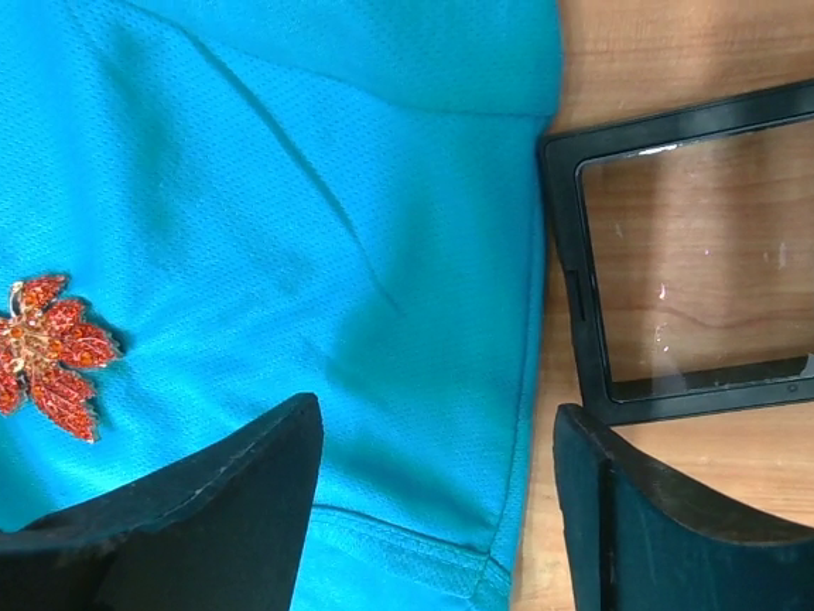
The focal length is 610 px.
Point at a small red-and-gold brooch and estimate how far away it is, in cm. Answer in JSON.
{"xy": [43, 340], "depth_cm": 16.2}
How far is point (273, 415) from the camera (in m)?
0.128
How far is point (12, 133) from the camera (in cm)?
14.4
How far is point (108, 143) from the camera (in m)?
0.138
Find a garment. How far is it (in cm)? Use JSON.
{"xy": [255, 161], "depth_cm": 13.9}
